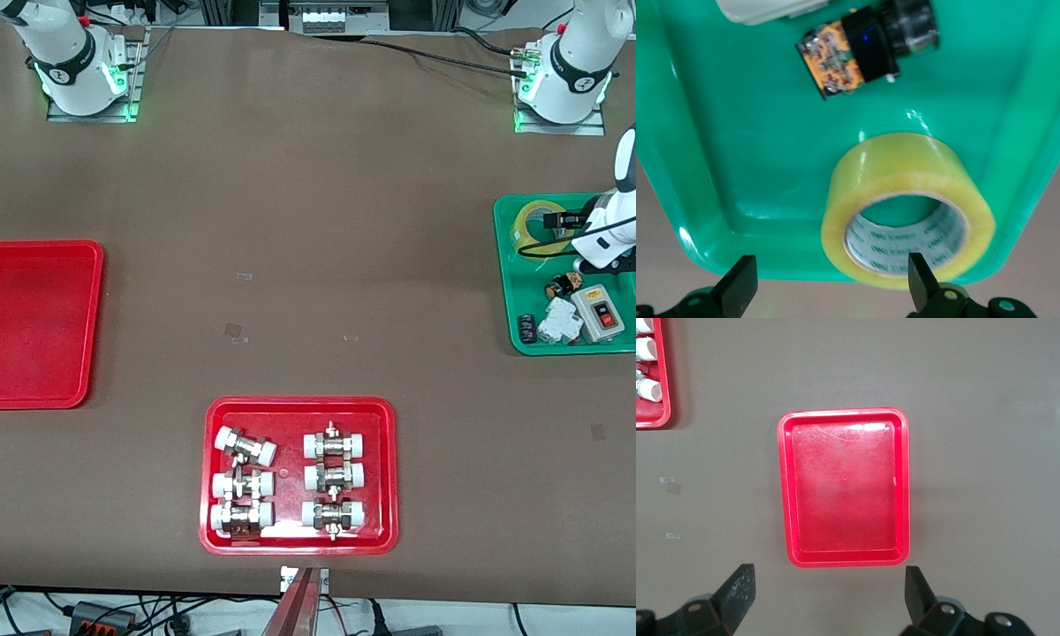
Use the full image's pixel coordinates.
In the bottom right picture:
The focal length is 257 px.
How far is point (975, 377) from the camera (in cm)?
52.9
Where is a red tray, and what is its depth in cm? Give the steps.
Location: (845, 490)
Endpoints: (842, 409), (849, 566)
Size in the image = sqrt((849 - 842)**2 + (566 - 409)**2) = 157 px
Physical size ~ 33.6 cm
Distance = focal length * physical size / size in the image = 257 * 33.6 / 157 = 55.0 cm
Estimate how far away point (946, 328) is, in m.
0.519
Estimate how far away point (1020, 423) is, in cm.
53.8
